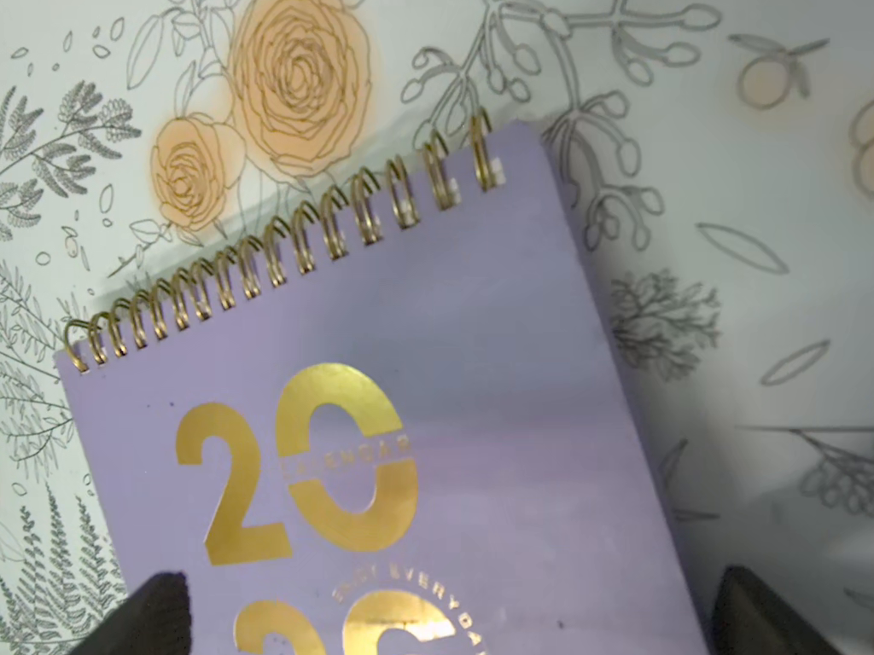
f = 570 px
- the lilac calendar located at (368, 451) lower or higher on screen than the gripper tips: higher
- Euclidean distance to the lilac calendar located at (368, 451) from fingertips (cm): 3.1
